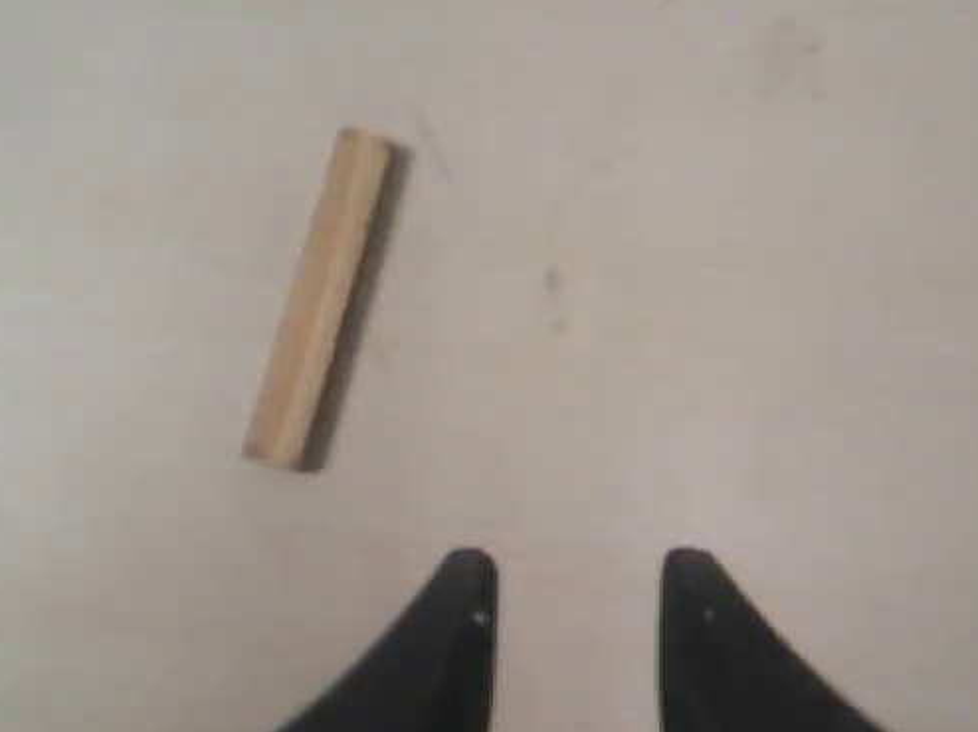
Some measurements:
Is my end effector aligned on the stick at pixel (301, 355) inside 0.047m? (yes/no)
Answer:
No.
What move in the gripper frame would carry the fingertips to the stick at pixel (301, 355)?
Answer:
0.083m left, 0.027m down, 0.176m forward.
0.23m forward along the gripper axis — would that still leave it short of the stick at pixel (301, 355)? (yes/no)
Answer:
No.
